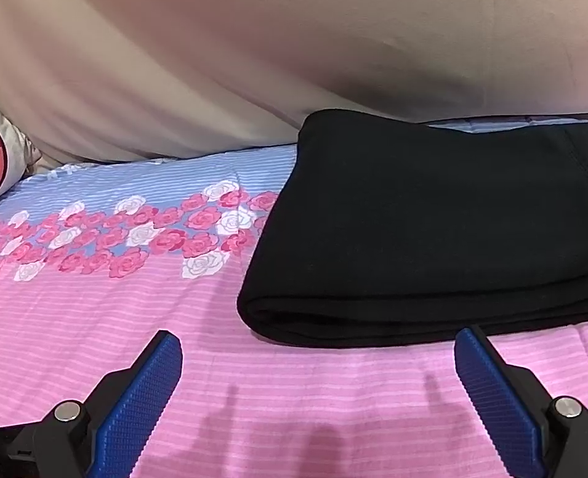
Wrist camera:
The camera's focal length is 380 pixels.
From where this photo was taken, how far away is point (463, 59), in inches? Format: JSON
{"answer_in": 11}
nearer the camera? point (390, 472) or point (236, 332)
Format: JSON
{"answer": "point (390, 472)"}
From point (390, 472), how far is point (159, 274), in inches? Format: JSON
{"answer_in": 8}
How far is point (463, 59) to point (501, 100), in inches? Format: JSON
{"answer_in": 3}
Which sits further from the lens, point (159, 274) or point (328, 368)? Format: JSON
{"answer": "point (159, 274)"}
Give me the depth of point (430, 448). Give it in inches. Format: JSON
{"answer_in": 5}
